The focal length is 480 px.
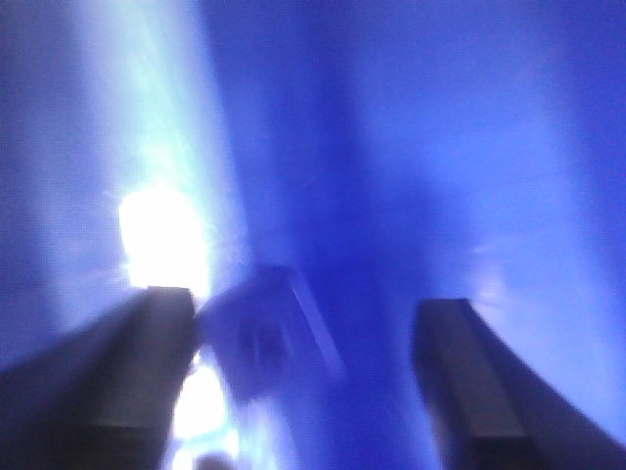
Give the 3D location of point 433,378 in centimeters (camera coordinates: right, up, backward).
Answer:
(2.4, -3.0, -9.0)

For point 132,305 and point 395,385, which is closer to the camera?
point 132,305

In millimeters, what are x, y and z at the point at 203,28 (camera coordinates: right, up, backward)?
(-54, 101, -266)

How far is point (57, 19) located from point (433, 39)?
0.207 metres

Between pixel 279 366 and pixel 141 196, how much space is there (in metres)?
0.124

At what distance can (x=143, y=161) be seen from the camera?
254 millimetres

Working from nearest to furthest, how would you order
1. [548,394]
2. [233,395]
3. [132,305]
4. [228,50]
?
[548,394]
[132,305]
[233,395]
[228,50]

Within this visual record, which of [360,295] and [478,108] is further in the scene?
[478,108]

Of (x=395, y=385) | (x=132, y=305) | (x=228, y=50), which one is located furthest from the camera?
(x=228, y=50)

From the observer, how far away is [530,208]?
0.884 ft

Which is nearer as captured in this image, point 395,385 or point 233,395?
point 233,395

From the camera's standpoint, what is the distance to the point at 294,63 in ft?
0.887

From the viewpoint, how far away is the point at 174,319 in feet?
0.317

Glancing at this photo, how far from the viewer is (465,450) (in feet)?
0.242

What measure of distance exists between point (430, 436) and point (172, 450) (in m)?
0.124

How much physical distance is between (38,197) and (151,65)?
9.0 centimetres

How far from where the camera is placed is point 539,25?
0.910 ft

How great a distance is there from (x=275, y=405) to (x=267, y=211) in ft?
0.321

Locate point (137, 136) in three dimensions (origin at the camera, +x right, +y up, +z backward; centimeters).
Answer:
(-8.7, 4.1, -25.5)

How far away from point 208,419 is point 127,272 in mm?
82

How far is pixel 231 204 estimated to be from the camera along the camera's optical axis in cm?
25.5

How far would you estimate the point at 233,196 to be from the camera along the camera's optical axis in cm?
25.6

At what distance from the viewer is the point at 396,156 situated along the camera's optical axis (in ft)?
0.885
